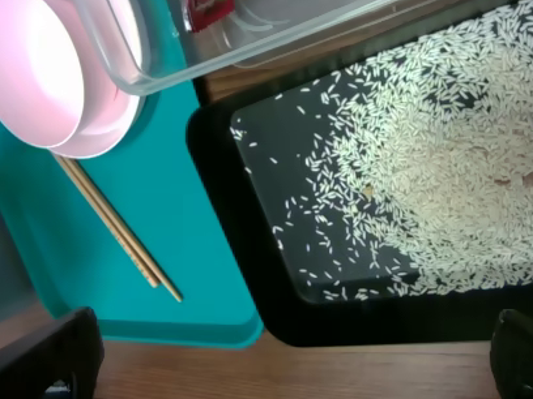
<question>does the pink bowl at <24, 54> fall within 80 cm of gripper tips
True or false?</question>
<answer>true</answer>
